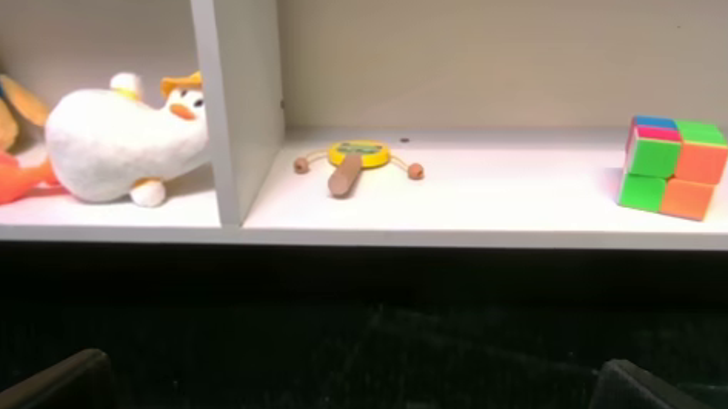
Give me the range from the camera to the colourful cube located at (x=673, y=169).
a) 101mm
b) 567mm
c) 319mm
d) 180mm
c)
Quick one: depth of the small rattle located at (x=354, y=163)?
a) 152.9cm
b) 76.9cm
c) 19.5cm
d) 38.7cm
d)
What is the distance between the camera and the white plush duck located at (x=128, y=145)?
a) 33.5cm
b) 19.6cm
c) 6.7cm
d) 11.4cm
a)
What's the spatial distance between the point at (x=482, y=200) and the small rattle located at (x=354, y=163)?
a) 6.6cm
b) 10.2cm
b)
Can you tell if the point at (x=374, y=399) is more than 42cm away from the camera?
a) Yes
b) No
b)
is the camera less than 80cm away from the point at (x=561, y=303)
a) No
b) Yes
b)
